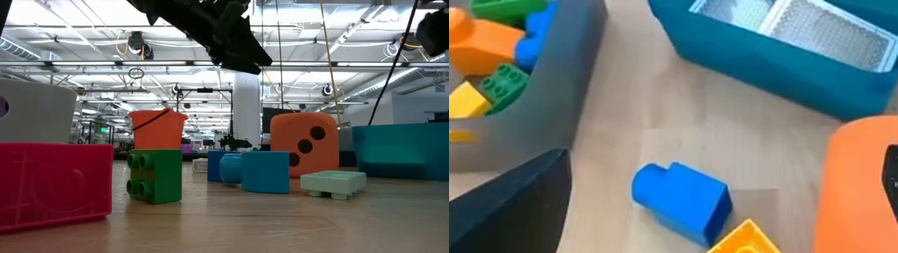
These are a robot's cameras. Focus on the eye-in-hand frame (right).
Query: What is the depth gap between the gripper fingertips and the teal bin at (805, 9), along the approach direction only? (Unit: metres) Roughly is fine.
Result: 0.23 meters
Query: Where does the teal bin at (805, 9) sit, left or right, with respect to the gripper?
Result: right
Query: Up or down from the gripper's aim in the wrist cam: how far to the blue block at (679, 203)? (Unit: metres) Roughly is fine.
Result: down: 0.10 meters
Query: How do I get my jaws over to the orange die at (858, 211)? Need all three directions. (Unit: metres) Roughly is fine.
Result: right: 0.06 meters, down: 0.06 meters, forward: 0.07 meters
